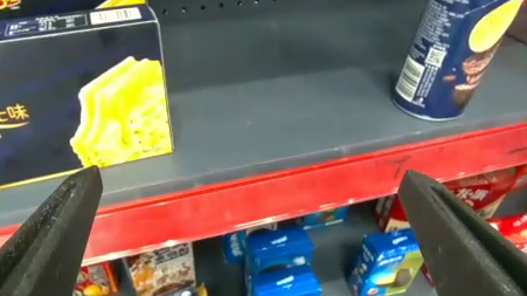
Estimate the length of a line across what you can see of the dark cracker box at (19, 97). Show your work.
True span: about 10.6 cm
Opposite edges: (10, 21), (29, 181)
Apparent span = sqrt((29 - 10)^2 + (181 - 21)^2) = 161 px
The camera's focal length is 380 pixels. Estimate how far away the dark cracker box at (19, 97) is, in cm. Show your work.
Distance = focal length * true span / apparent span = 380 * 10.6 / 161 = 25.0 cm
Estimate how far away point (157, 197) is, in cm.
27.4
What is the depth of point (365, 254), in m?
0.596
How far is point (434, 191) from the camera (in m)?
0.113
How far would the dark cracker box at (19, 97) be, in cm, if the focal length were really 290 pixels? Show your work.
Distance = focal length * true span / apparent span = 290 * 10.6 / 161 = 19.1 cm
